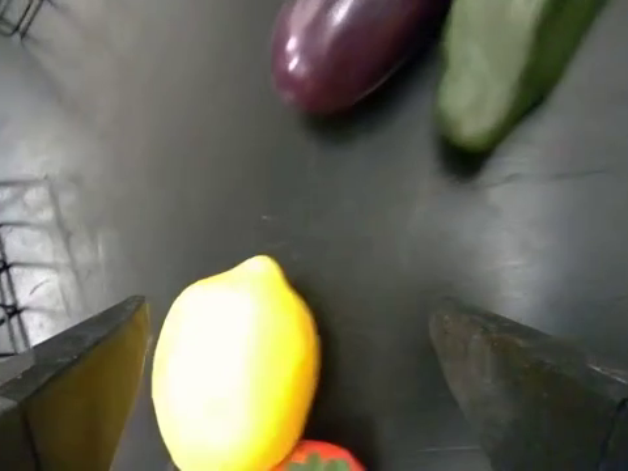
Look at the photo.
Which of the eggplant or the lemon does not have the other one to its right, from the camera's view?
The eggplant
Would the cucumber be in the half of this photo touching the neighbouring image if the neighbour went on the right?
Yes
With the camera turned upside down around its lens axis, which side of the eggplant would the lemon be on, right or left?
Right
